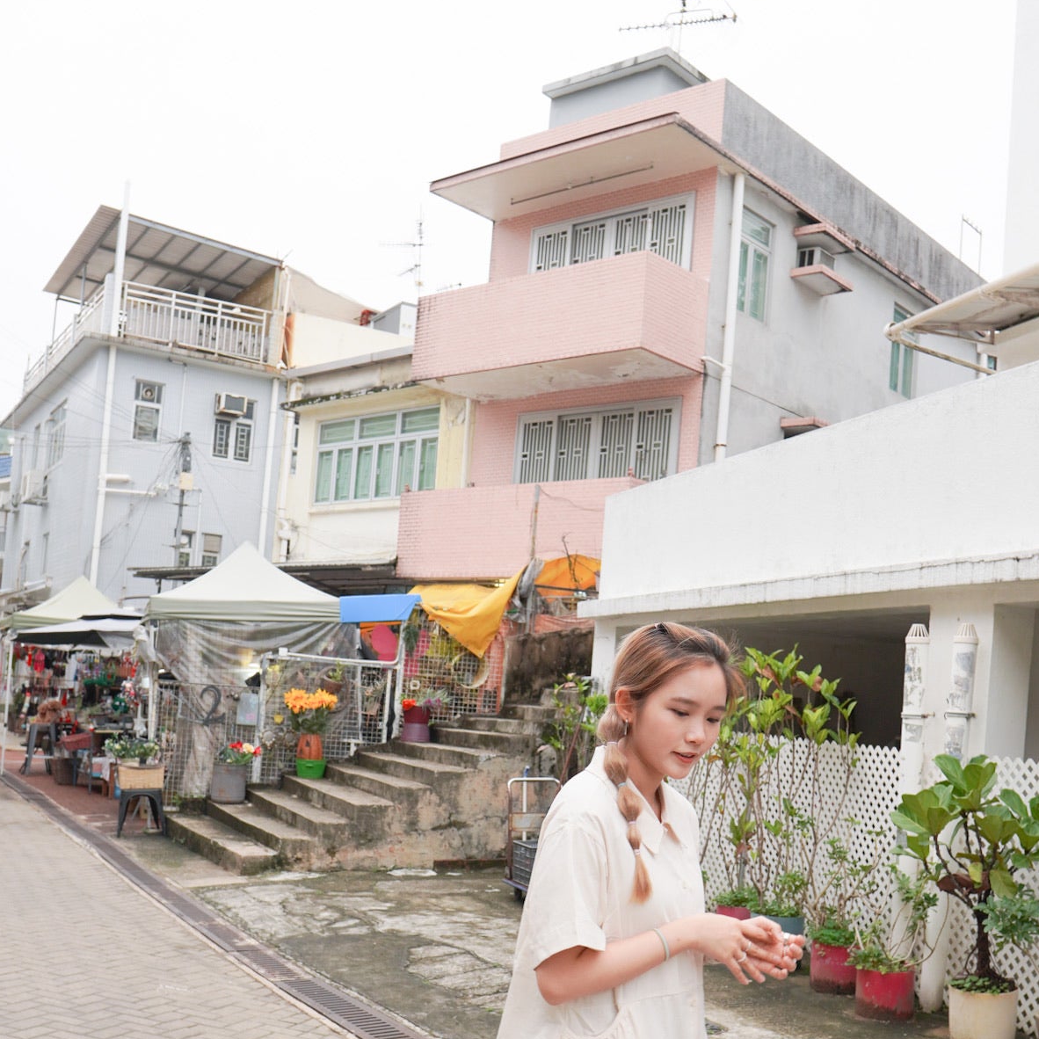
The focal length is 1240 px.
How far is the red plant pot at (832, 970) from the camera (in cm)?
807.0
